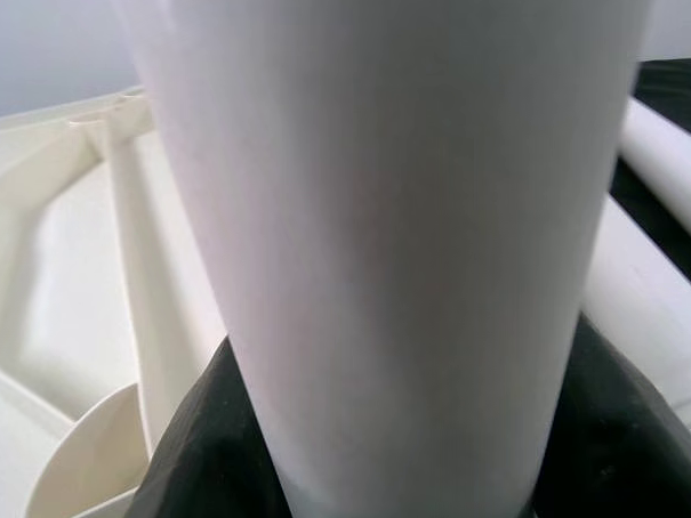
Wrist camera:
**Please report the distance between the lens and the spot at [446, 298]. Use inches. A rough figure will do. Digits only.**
2

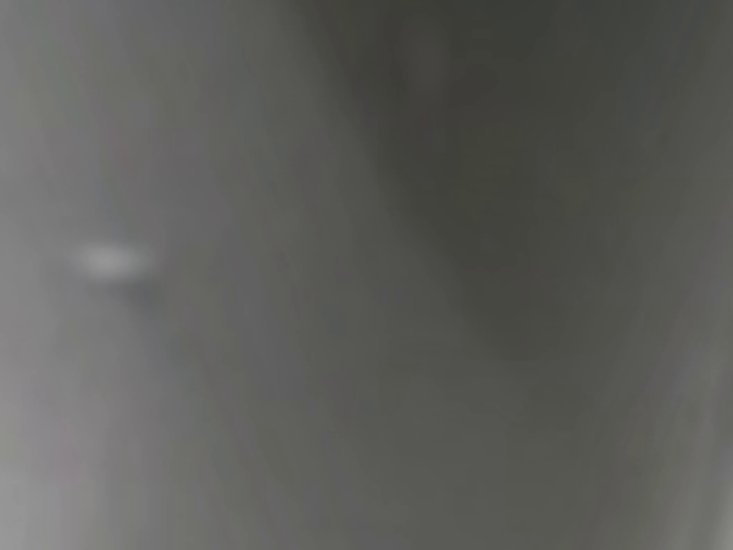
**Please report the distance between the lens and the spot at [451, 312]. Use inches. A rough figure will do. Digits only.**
2

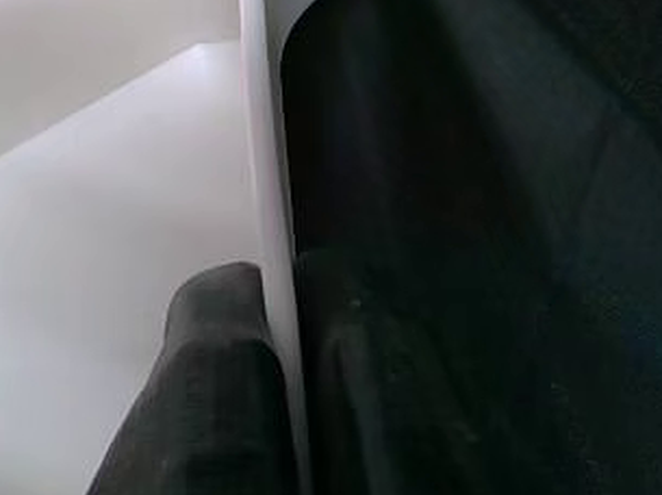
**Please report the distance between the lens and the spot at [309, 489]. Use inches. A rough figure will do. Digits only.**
3

